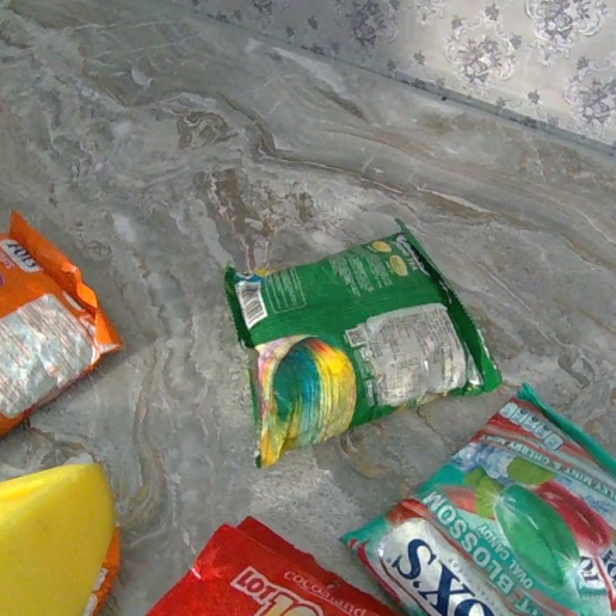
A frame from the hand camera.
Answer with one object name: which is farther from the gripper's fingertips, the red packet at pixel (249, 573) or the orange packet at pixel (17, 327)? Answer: orange packet
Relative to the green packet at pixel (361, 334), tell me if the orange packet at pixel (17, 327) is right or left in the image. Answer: left
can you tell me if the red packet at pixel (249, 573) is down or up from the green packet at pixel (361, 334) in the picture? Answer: down
